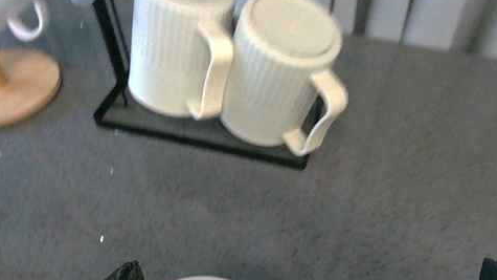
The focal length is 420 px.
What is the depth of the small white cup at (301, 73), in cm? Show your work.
Actual size ~ 7.7 cm
Edges: (234, 61), (339, 81)
Size in the image = sqrt((339 - 234)**2 + (81 - 61)**2) = 107 px
Distance = focal length * actual size / size in the image = 420 * 7.7 / 107 = 30.2 cm
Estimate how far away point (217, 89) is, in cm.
32.3
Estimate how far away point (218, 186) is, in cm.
39.1
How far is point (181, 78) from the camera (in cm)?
33.1
